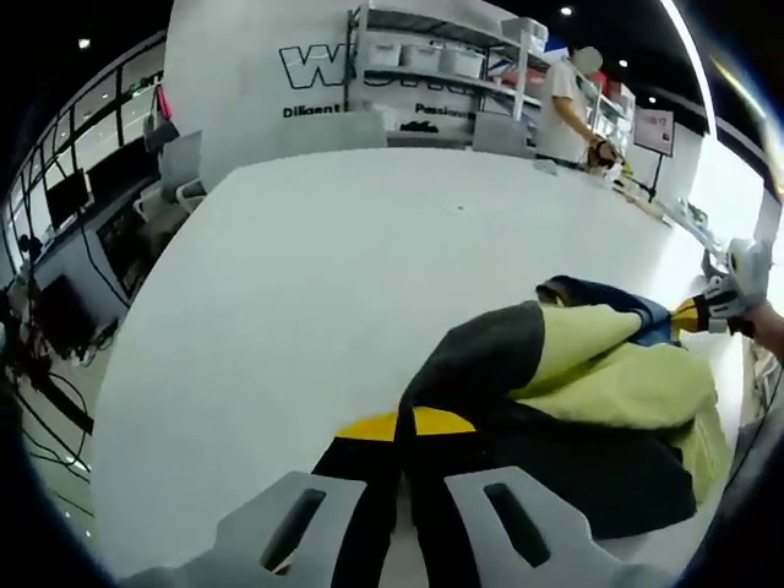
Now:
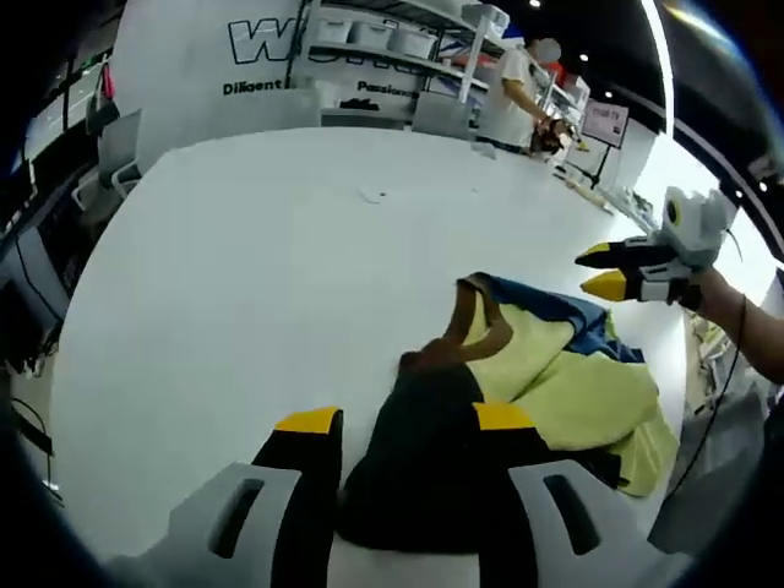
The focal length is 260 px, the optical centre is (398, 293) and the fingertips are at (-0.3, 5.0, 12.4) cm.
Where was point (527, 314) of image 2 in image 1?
[599, 306]
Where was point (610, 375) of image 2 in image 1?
[674, 361]
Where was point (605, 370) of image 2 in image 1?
[670, 357]
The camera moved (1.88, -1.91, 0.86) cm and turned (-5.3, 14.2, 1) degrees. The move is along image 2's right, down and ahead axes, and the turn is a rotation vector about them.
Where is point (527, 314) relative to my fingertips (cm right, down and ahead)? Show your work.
Match in image 1: (599, 306)
Lens distortion: too large to triangulate
Depth by eye ≈ 23.7 cm
Right of the camera ≈ 12.9 cm
Down from the camera ≈ 2.1 cm
Offset = (right, down, depth) - fingertips = (12.9, 2.1, 23.7) - (-0.3, 5.0, 12.4) = (13.2, -2.9, 11.3) cm
Between the fingers? no
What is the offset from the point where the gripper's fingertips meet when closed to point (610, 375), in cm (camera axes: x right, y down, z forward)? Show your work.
Match in image 1: (674, 361)
Lens distortion: too large to triangulate
Depth by eye ≈ 13.8 cm
Right of the camera ≈ 15.8 cm
Down from the camera ≈ 6.1 cm
Offset = (right, down, depth) - fingertips = (15.8, 6.1, 13.8) - (-0.3, 5.0, 12.4) = (16.1, 1.1, 1.4) cm
Between the fingers? no
